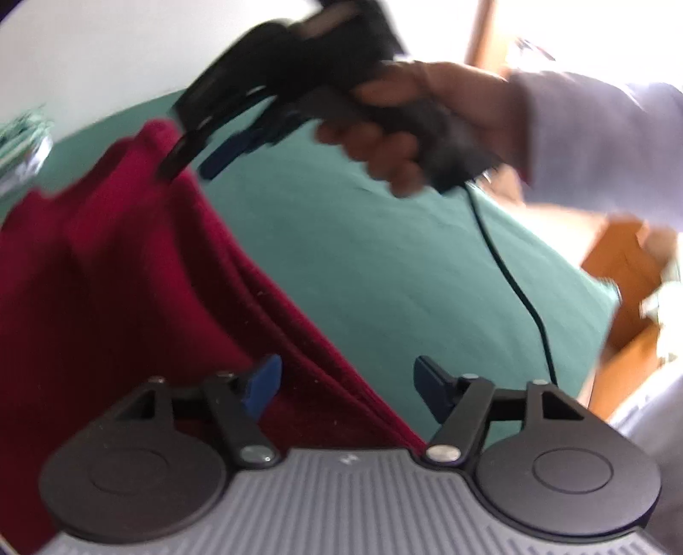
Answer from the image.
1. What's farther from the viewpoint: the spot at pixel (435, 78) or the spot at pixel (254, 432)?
spot at pixel (435, 78)
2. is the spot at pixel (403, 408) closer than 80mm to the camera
no
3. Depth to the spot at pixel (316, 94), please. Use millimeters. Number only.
135
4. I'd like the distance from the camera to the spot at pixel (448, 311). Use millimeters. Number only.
212
